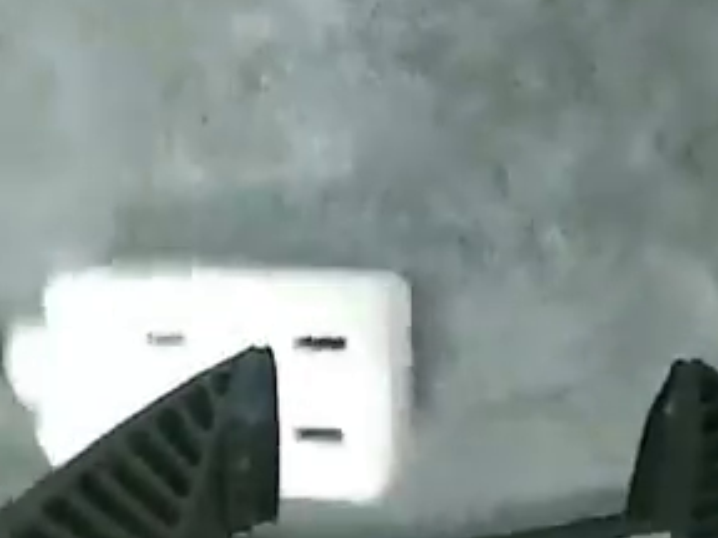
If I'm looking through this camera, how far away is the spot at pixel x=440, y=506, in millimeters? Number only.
172
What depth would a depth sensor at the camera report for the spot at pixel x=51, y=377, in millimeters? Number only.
160
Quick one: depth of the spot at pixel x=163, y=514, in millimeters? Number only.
106
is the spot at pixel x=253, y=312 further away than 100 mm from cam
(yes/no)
Yes.
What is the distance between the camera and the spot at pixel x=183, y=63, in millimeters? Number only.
167
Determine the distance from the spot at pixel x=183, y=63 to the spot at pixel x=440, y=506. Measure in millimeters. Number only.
77
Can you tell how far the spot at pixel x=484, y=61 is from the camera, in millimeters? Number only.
163
